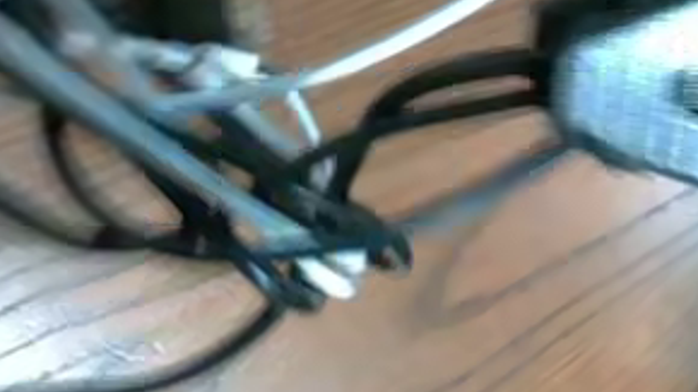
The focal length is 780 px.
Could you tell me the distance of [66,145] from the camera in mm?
204

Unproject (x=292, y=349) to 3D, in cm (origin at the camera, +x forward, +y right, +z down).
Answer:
(25.3, -1.9, 5.0)

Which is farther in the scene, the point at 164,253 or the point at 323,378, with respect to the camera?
the point at 323,378

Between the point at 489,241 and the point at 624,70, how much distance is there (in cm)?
19.8

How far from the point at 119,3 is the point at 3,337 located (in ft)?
0.31

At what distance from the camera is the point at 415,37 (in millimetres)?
265

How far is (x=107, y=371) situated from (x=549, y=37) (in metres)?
0.16

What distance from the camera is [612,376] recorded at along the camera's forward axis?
350 mm

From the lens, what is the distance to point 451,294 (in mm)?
290

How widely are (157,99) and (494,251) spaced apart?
14.8 cm

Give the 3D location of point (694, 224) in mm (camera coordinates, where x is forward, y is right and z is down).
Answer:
(371, 159, 13)

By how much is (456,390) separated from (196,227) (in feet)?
0.42

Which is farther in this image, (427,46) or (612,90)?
(427,46)

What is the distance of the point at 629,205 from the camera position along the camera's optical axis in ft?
1.12

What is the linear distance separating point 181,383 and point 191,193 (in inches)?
2.32

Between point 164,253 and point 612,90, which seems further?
point 164,253

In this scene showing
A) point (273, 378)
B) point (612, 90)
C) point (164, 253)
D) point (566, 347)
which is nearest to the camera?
point (612, 90)

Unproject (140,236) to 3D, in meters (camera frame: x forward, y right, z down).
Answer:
(0.219, -0.059, 0.012)

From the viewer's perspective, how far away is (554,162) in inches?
12.27

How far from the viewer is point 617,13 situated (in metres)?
0.10

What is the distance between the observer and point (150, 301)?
0.731 feet

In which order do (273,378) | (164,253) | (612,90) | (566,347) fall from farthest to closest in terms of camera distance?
1. (566,347)
2. (273,378)
3. (164,253)
4. (612,90)

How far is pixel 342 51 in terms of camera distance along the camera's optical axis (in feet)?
0.82
